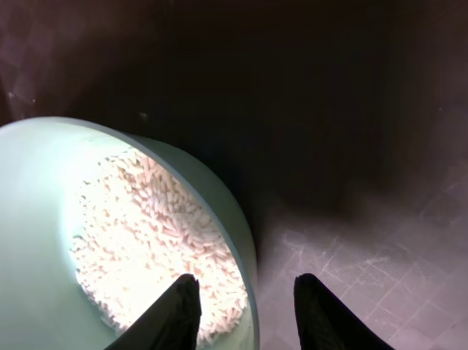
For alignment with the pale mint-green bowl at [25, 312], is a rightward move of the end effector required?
No
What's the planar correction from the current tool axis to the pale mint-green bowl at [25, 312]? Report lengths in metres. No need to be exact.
You'd move 0.09 m to the left and 0.04 m down.
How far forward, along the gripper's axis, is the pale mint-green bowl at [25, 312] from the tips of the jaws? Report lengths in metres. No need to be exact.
The pale mint-green bowl at [25, 312]: 0.02 m.
